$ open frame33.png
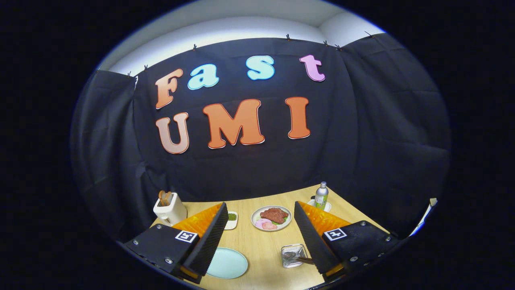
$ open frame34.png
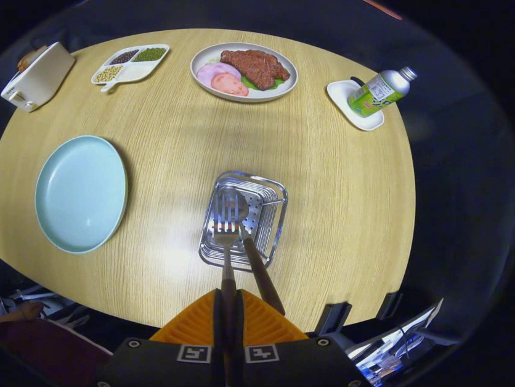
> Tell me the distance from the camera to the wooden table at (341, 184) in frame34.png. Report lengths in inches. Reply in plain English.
Around 12.7 in.
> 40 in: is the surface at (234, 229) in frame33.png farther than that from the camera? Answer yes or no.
no
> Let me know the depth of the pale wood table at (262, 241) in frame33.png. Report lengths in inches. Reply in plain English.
Close to 16.2 in.
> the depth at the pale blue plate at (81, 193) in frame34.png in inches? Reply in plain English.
9.1 in.
